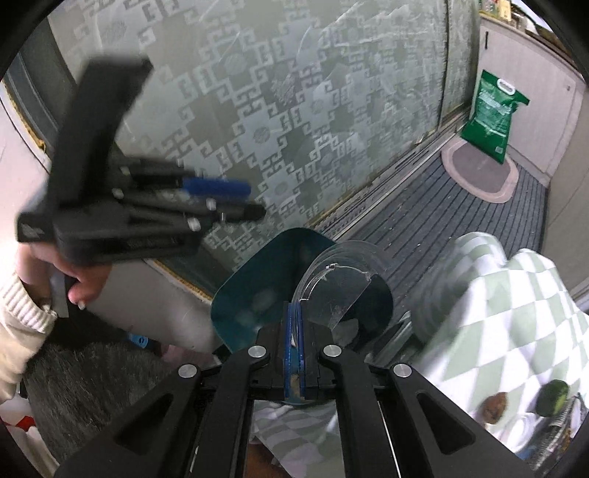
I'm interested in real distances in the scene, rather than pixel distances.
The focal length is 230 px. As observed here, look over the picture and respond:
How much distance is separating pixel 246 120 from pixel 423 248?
0.59 m

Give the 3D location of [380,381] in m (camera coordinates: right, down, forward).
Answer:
(0.031, 0.048, 0.066)

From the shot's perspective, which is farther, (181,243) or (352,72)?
(352,72)

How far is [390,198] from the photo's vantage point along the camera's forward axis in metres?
0.69

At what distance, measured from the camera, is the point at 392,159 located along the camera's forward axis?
597 mm

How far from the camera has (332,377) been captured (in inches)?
2.75

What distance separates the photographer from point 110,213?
0.08 metres

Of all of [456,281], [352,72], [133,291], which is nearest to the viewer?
[456,281]

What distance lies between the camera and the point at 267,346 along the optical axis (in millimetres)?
86

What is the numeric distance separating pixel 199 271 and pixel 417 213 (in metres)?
0.66

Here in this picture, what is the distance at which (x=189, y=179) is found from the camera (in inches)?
6.06

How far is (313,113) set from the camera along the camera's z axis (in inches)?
12.81

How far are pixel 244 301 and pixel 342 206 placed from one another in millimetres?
338

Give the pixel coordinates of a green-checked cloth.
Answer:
(497, 313)

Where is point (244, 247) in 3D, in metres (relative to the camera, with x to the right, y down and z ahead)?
(-0.097, -0.001, 0.441)

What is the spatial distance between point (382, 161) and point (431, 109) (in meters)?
0.32

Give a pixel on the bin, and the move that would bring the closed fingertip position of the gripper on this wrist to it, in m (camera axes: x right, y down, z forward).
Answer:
[258,294], offset (-0.071, 0.055, 0.304)

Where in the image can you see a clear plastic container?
[339,283]

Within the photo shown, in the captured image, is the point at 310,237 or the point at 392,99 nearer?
the point at 310,237

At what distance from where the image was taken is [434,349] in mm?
105
